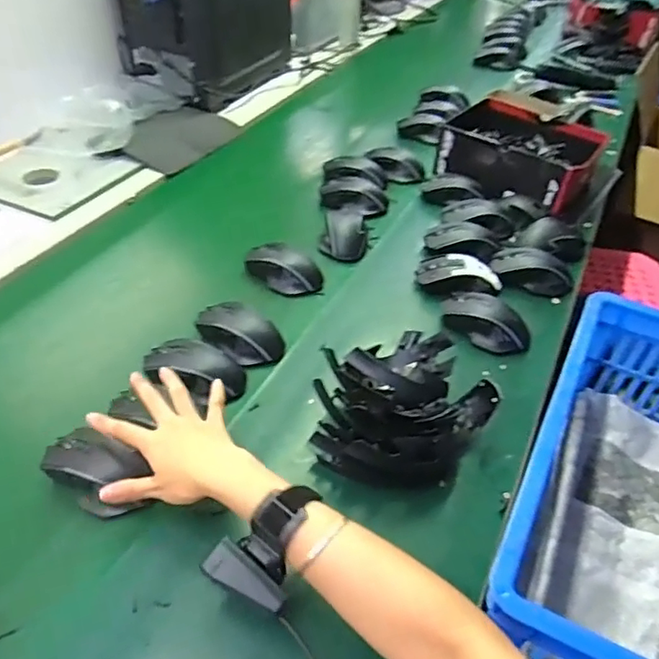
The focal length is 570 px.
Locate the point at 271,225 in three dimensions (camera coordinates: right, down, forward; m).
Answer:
(-0.101, -0.179, 1.035)

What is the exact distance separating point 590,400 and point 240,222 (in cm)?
64.3

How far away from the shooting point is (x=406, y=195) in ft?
3.269

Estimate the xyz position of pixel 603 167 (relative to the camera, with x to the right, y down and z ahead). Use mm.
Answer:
(538, -310, 1140)

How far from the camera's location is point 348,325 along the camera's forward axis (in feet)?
2.347

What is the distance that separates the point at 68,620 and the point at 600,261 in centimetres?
137.2

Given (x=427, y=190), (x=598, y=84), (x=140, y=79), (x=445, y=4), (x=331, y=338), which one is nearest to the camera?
(x=331, y=338)

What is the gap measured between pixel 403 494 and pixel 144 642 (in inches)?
10.26

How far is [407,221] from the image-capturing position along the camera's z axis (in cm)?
93.5

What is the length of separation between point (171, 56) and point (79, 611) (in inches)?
39.33

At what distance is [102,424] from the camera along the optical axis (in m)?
0.525

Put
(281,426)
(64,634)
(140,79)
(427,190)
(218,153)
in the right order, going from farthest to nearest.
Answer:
(140,79) > (218,153) > (427,190) > (281,426) > (64,634)

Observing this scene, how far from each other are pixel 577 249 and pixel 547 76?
28.76 inches

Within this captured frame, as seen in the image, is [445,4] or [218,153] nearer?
[218,153]

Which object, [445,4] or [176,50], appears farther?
[445,4]

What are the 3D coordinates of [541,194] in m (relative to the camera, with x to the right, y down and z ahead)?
(0.346, -0.213, 0.943)

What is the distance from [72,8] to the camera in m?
1.086

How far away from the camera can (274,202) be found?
1.064 metres

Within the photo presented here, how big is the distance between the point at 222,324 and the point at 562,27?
5.361 feet

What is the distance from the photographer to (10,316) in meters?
0.749

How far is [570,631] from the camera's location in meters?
0.393

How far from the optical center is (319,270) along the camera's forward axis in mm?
820

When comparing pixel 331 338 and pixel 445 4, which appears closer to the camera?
pixel 331 338
